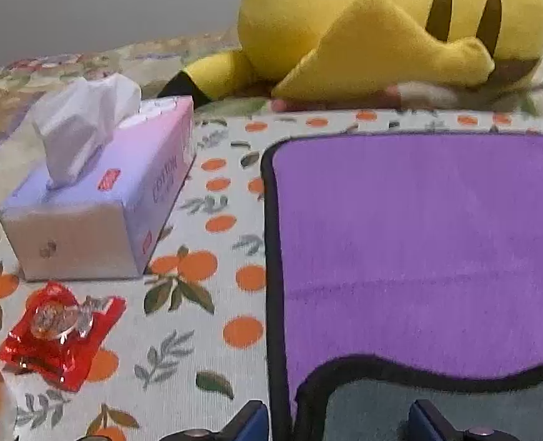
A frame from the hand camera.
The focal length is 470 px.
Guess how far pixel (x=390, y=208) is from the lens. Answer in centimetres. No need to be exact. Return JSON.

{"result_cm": 30}

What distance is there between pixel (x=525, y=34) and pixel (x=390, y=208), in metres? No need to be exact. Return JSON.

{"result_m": 0.35}

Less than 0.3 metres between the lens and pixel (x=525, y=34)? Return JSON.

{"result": false}

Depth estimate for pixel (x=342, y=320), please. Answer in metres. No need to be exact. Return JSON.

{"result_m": 0.23}

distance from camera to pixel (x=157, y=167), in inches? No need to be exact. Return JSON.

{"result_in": 11}

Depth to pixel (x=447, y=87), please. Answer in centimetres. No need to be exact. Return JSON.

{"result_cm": 53}

